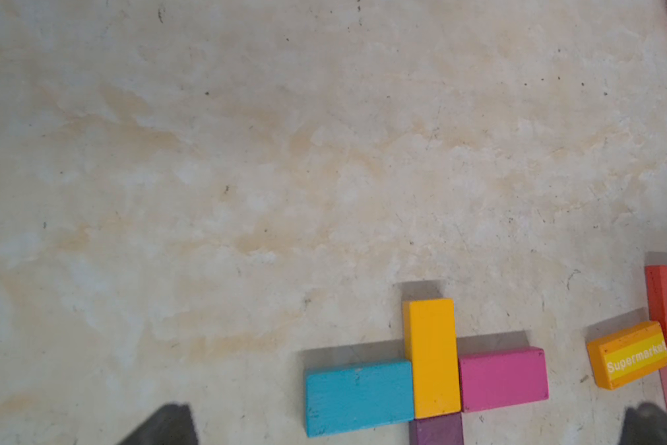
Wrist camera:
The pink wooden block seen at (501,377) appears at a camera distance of 26.8 cm.
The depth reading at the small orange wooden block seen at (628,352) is 30.1 cm.
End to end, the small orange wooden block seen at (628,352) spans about 5.6 cm.
